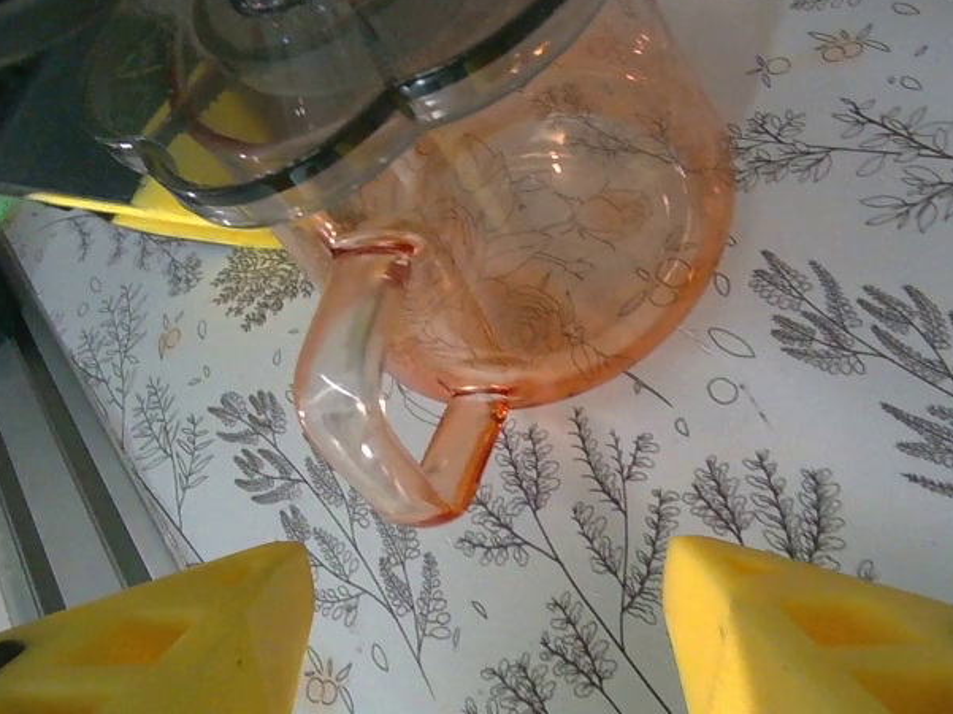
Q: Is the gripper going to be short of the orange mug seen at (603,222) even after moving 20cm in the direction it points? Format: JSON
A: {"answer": false}
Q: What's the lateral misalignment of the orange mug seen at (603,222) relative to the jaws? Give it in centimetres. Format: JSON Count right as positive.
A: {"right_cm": 3}
